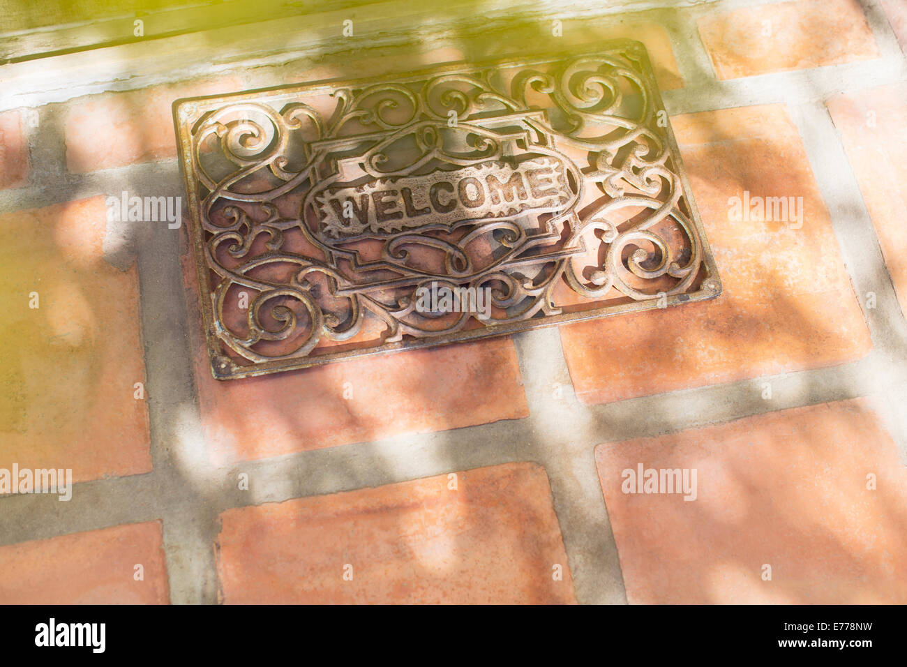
> What distance is the spot at pixel column 192, row 399 from the camera at?
1) 24.4 inches 2) 34.6 inches 3) 17.1 inches 4) 12.1 inches
1
> Depth estimate for the cast metal doormat, please.
1) 49.9 inches 2) 13.0 inches 3) 25.5 inches
3
> how far away is the spot at pixel column 524, row 80 from the camera in this shot
1) 13.1 inches 2) 18.9 inches 3) 27.3 inches
3
> Less than 10 inches between the lens and the spot at pixel column 827, row 257?
1) Yes 2) No
2
